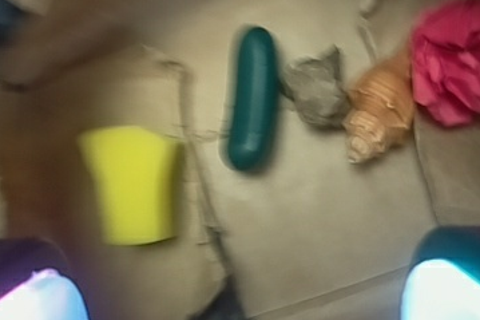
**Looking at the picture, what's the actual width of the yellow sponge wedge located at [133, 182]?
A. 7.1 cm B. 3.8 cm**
B. 3.8 cm

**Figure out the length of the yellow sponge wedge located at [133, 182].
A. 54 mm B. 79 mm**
A. 54 mm

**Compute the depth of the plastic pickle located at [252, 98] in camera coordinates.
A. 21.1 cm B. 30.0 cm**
A. 21.1 cm

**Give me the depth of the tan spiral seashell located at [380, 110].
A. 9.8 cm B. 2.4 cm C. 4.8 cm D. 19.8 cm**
D. 19.8 cm

